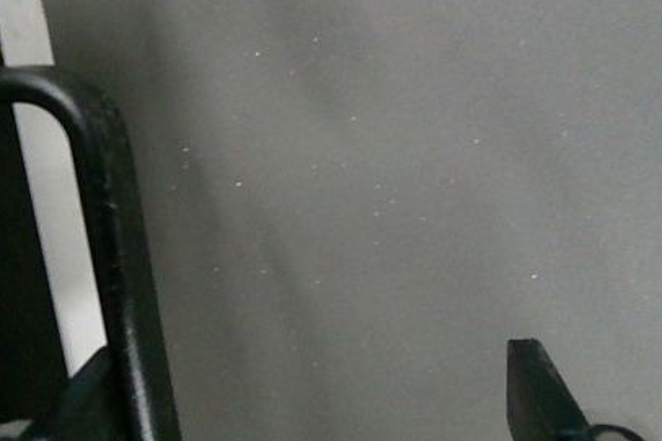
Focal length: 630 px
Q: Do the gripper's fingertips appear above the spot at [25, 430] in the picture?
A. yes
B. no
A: A
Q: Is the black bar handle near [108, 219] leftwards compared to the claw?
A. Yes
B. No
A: A
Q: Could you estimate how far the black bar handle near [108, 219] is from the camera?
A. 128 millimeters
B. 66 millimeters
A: A
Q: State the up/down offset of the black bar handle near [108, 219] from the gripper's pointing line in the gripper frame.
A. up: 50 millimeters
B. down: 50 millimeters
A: A
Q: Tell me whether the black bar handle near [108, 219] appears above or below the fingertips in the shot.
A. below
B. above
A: B
